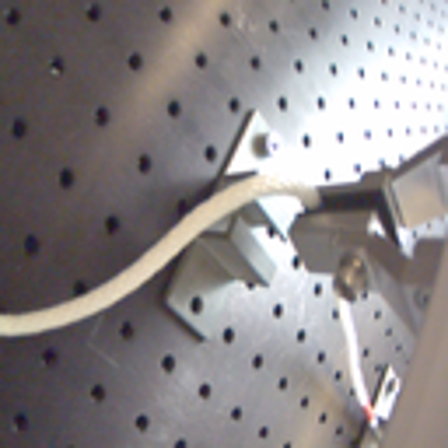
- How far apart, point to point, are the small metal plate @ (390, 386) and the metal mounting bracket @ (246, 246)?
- It's about 20.7cm.
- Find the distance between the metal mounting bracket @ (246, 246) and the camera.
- Roughly 15.2cm.
